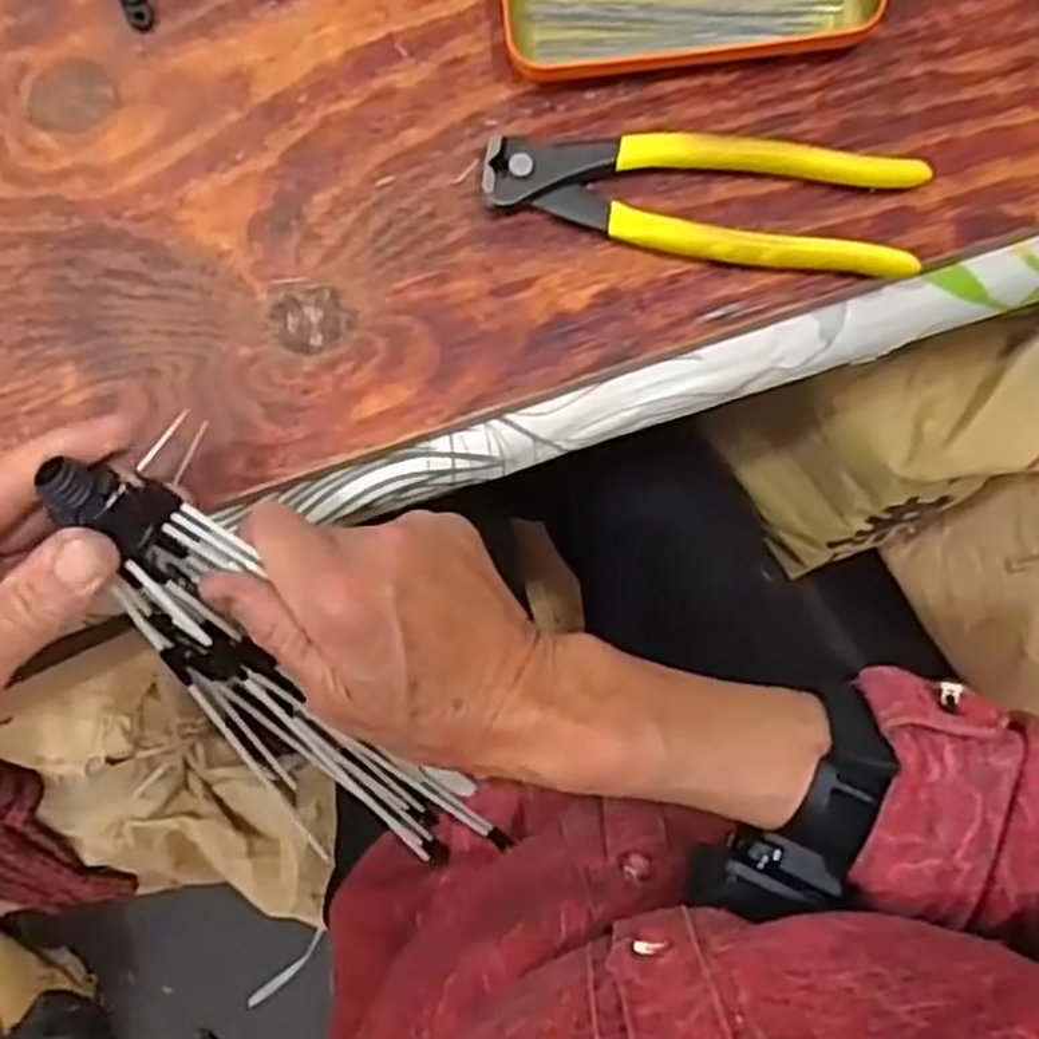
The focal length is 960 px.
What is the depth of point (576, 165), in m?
0.361
